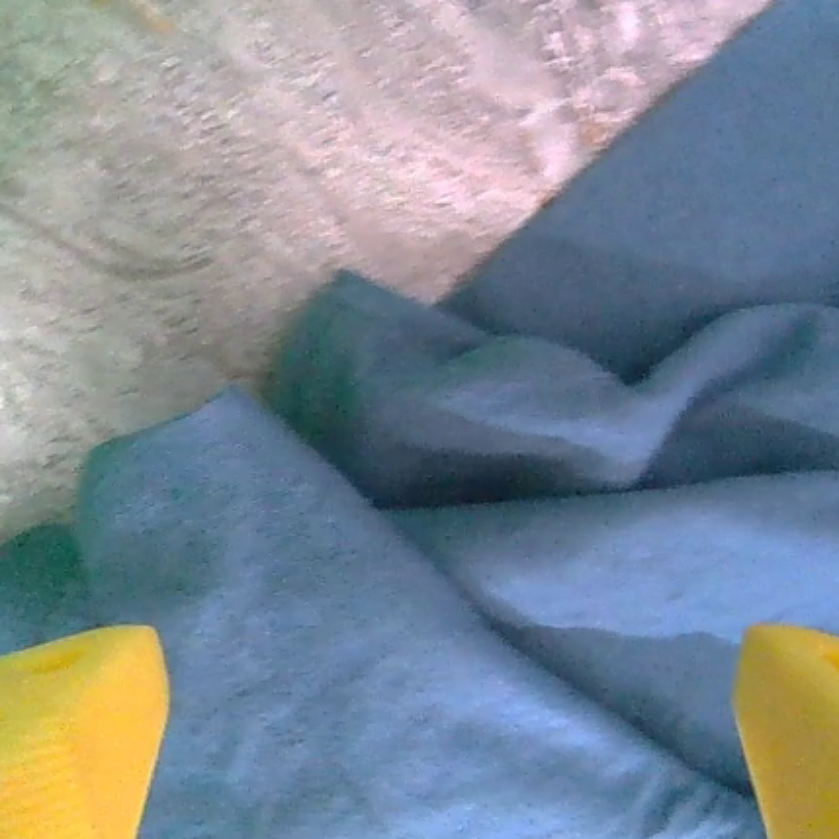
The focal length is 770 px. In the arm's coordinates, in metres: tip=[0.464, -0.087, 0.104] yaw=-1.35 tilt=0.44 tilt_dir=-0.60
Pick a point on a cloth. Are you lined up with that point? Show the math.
Cloth: pixel (452, 585)
Going straight down, the gripper lands at: (351, 520)
Offset right in the image ≈ 0.022 m
Offset up in the image ≈ -0.017 m
Image right, in the arm's axes = (cos(yaw), sin(yaw)) = (cos(-1.35), sin(-1.35)) = (0.219, -0.976)
Image up, in the arm's axes = (-sin(yaw), cos(yaw)) = (0.976, 0.219)
Move = offset right · image right + offset up · image up = 0.022 · (0.219, -0.976) + (-0.017) · (0.976, 0.219) = (-0.012, -0.025) m
New position = tip + move = (0.464, -0.087) + (-0.012, -0.025) = (0.452, -0.112) m
Length of the move = √((-0.012)² + (-0.025)²) = 0.028 m
Lined up (within 0.02 m)? 0.028 ≥ 0.02, so no
